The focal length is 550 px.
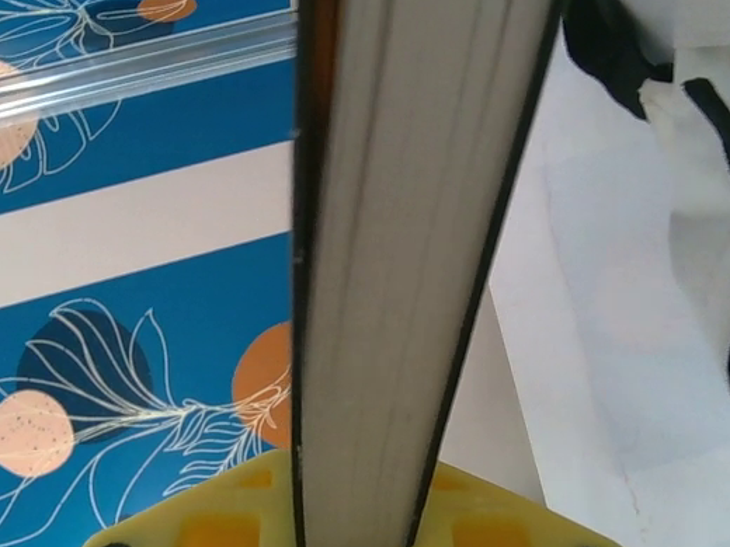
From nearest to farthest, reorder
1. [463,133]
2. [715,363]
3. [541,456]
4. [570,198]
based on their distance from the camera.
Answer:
[463,133]
[715,363]
[570,198]
[541,456]

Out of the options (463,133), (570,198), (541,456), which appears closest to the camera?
(463,133)

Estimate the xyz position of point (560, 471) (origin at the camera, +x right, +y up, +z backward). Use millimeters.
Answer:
(194, -197, -545)

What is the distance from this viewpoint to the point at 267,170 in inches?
26.32

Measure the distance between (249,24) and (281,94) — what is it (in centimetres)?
8.5

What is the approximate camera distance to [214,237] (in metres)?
0.662

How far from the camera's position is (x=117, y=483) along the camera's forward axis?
0.644 meters

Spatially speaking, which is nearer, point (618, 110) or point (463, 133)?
point (463, 133)

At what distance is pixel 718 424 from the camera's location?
0.300m

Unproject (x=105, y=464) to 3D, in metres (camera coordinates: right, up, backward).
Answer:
(-0.311, -0.230, -0.643)

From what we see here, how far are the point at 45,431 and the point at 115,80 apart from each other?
425mm

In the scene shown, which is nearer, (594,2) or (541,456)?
(594,2)

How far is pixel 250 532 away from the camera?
7.0 cm

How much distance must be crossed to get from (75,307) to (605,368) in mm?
575

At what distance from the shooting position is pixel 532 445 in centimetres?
61.1

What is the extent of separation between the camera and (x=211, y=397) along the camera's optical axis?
0.657m

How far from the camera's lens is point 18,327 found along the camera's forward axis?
2.091ft

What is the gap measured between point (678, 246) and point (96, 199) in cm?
61.9

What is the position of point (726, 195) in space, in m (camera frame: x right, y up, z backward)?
(0.130, 0.028, -0.202)

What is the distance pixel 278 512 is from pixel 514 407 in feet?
2.170

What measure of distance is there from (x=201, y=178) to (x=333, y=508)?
64.5cm

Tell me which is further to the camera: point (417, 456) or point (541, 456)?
point (541, 456)

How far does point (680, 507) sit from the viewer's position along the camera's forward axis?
0.357 m
